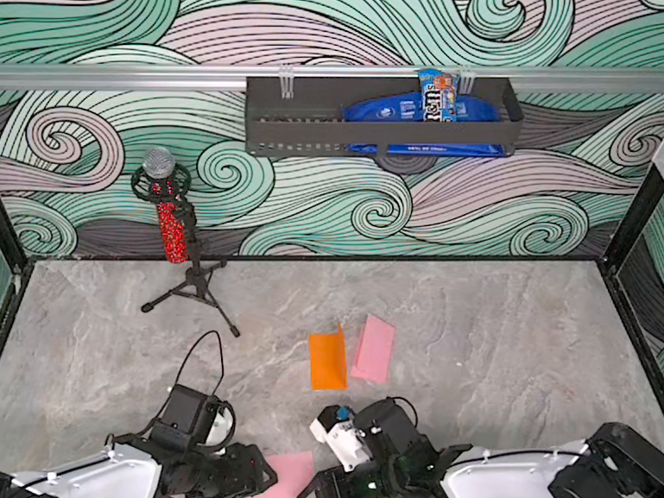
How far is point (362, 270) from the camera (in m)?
1.228
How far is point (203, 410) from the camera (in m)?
0.761
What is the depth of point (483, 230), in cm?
122.9
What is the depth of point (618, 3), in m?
0.905
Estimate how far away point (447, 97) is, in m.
0.921
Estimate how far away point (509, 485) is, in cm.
59.1
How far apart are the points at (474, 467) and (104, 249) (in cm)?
89.0
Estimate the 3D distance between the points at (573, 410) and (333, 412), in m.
0.433
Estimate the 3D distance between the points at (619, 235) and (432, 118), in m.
0.557
